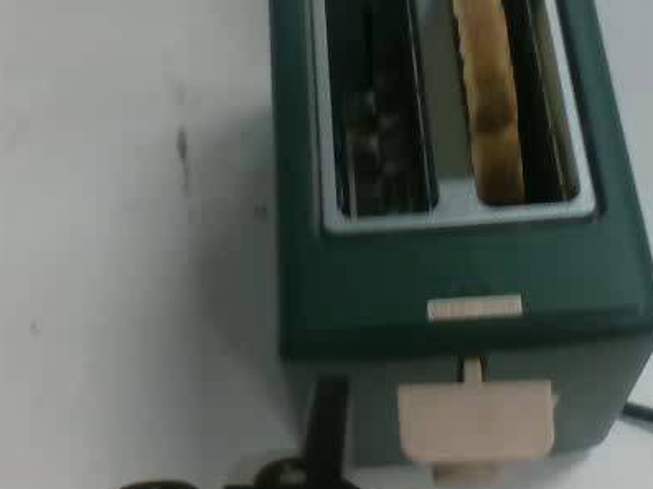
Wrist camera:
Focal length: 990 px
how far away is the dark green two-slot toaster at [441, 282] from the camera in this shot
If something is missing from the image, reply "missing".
approximately 318 mm
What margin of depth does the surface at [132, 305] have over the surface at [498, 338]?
approximately 186 mm
